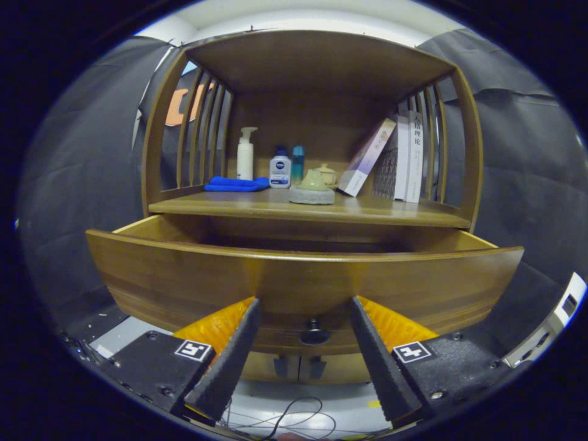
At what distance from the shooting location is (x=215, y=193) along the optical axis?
409mm

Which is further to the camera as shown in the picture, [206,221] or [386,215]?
[206,221]

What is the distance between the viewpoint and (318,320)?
141 mm

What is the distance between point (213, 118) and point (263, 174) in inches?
10.08

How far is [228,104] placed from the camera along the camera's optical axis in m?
0.50

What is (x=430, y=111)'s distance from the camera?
309 mm

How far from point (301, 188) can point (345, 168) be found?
30.7 centimetres

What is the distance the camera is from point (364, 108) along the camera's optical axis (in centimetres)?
48.0

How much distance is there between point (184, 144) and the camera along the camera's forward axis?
0.34m

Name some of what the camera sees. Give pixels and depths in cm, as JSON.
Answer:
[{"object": "white pump bottle", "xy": [245, 153], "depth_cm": 49.9}, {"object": "folded blue cloth", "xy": [236, 184], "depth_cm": 45.0}, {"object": "countertop", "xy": [254, 207], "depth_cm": 26.8}, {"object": "green teapot", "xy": [312, 186], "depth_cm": 30.0}, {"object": "drawer knob", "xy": [315, 334], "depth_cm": 12.9}]

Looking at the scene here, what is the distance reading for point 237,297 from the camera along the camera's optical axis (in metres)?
0.14

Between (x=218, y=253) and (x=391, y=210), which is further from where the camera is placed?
(x=391, y=210)

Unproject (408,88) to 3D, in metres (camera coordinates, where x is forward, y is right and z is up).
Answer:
(0.322, 0.282, 0.393)

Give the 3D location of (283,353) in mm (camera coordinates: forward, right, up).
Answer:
(159, -14, -157)

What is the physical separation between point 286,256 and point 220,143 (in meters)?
0.56

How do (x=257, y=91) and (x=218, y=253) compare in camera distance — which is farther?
(x=257, y=91)

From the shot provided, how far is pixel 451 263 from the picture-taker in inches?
4.85
